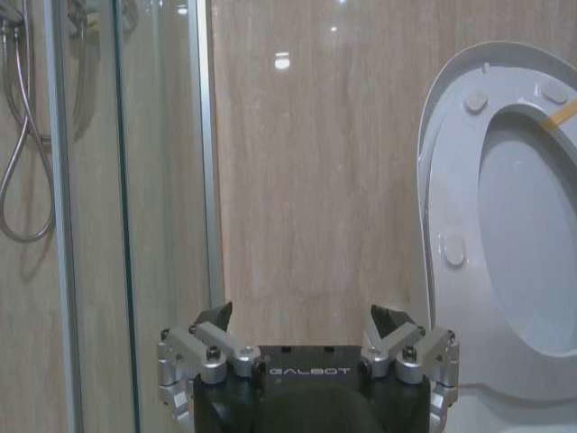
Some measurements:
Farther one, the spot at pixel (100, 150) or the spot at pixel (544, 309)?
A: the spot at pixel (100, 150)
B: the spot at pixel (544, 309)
B
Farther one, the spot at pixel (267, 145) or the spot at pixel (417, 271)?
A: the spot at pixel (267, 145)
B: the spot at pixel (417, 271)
A
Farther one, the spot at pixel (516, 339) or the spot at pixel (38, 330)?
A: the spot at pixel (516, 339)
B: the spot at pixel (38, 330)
B
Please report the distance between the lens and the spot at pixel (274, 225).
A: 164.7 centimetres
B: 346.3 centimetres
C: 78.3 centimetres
C
